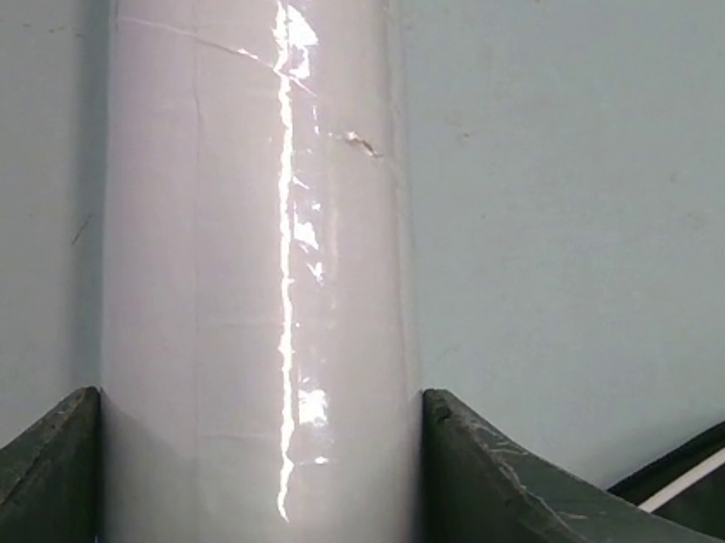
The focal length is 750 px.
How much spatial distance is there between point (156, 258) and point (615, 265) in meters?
0.18

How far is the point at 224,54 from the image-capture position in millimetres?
128

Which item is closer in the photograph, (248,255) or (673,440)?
(248,255)

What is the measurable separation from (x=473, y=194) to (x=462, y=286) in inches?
1.37

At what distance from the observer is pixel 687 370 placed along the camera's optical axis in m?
0.25

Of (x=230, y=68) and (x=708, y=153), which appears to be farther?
(x=708, y=153)

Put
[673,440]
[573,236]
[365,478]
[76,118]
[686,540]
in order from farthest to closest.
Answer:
[76,118], [573,236], [673,440], [365,478], [686,540]

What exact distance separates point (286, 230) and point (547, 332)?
0.16 meters

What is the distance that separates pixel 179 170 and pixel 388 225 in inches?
1.48

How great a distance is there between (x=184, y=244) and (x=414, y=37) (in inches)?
8.15

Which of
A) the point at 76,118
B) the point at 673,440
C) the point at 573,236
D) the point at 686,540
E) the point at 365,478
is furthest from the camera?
the point at 76,118

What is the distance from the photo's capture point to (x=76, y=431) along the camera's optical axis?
0.12m

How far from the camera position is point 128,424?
11.9cm

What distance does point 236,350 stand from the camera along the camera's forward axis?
115 mm

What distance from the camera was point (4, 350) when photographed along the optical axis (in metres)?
0.30

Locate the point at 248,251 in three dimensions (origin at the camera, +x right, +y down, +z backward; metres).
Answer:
(-0.019, -0.003, -0.119)

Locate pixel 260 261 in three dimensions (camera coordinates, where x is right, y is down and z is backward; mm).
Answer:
(-17, -1, -118)

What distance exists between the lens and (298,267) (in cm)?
12.0

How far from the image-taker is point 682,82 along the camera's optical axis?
0.912 ft

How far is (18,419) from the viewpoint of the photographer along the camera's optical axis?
28.7 cm

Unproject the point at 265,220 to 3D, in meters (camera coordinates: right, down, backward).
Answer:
(-0.016, -0.008, -0.120)

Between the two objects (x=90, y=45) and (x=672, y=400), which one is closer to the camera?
(x=672, y=400)
